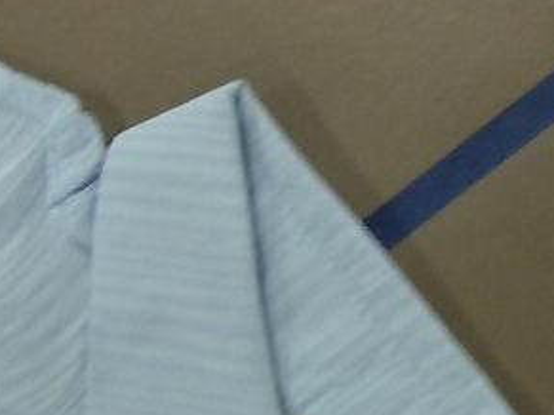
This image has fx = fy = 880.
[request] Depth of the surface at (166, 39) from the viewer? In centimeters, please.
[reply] That's 23.7 centimeters.
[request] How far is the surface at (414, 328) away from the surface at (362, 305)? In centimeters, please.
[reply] Just about 1.3 centimeters.
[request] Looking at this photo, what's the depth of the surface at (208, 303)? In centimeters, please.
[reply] It's about 21.8 centimeters away.
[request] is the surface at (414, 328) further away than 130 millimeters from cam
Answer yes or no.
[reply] yes
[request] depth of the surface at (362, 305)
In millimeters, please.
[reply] Roughly 208 millimeters.
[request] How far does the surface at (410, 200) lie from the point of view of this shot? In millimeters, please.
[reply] Depth: 210 millimeters.
